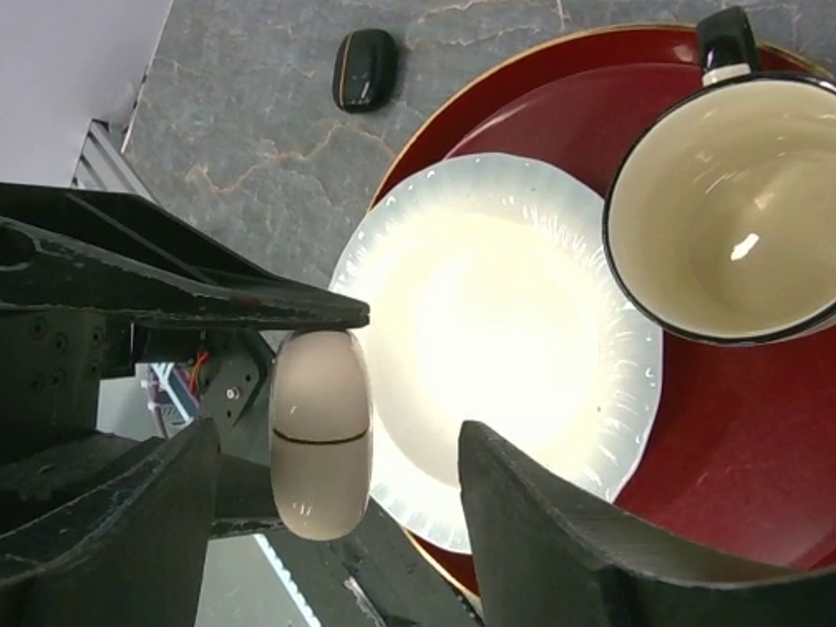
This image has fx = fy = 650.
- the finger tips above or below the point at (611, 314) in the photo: below
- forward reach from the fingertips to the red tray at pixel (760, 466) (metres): 0.060
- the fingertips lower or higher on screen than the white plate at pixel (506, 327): lower
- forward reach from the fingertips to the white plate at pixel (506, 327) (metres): 0.155
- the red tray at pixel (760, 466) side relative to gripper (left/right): right
